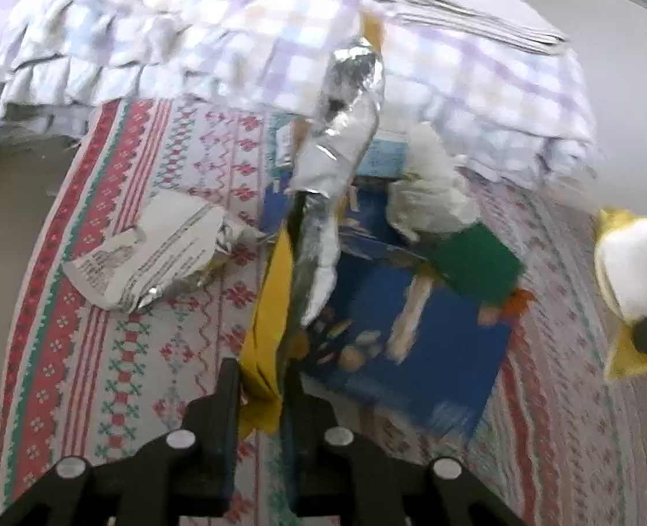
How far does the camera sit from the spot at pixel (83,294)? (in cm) 15.4 centimeters
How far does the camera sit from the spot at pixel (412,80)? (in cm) 26.4 centimeters
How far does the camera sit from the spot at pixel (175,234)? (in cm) 18.7 centimeters
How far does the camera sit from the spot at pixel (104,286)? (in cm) 16.3 centimeters
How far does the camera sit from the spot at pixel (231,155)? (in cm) 26.3 centimeters
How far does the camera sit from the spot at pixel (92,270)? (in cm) 16.2 centimeters
